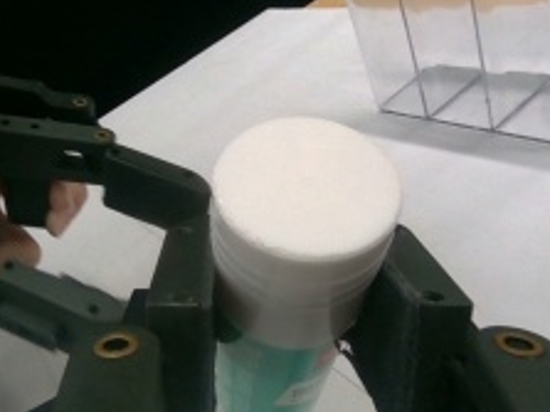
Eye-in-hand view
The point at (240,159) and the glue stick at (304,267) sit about 1.9 cm from each other.
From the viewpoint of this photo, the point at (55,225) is 20.8 cm away.
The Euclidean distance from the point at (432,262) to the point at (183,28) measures 110.2 cm.
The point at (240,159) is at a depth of 8.1 cm.
